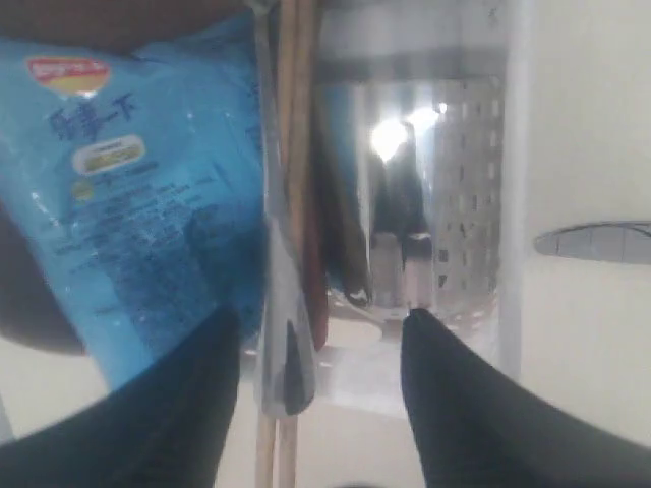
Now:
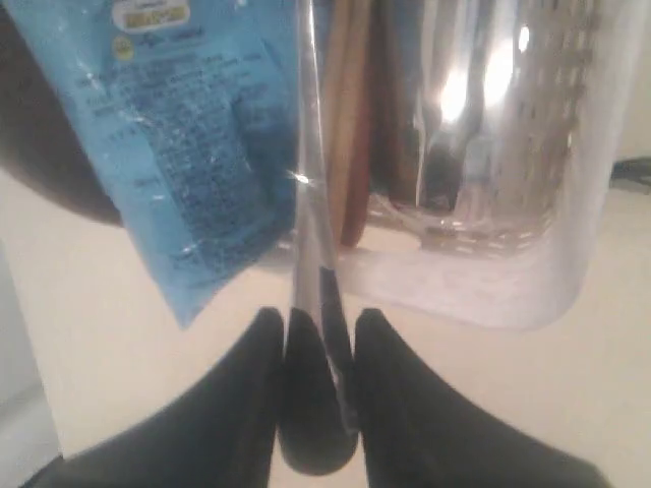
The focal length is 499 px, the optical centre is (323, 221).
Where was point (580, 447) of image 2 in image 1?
out of view
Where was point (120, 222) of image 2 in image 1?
[83, 349]
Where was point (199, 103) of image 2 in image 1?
[154, 231]
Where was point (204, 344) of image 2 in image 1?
hidden
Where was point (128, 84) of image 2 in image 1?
[87, 223]
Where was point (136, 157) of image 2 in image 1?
[96, 288]
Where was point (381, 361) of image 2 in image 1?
on the gripper
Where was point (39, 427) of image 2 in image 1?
out of view
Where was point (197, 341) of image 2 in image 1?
hidden
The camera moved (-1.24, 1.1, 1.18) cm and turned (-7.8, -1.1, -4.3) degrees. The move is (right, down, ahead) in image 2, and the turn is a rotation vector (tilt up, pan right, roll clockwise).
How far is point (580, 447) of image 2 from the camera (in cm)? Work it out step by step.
Same point in image 1: out of view, so can't triangulate
Estimated depth ≈ 24.1 cm
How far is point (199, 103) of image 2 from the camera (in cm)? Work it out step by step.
Same point in image 1: (154, 231)
Lens distortion: small
Corrected for the turn = (154, 231) rotated by (7.8, 1.1, 4.3) degrees = (166, 151)
Shift in y = 151 - 103 = 48 px
Pixels from centre = 151 - 221 = -70 px
Depth = (focal length × move down - pixels from centre × move ahead) / shift = (499 × 1.1 - (-70) × 1.18) / 48 = (548.9 - (-82.6)) / 48 = 631.5 / 48 = 13.2 cm
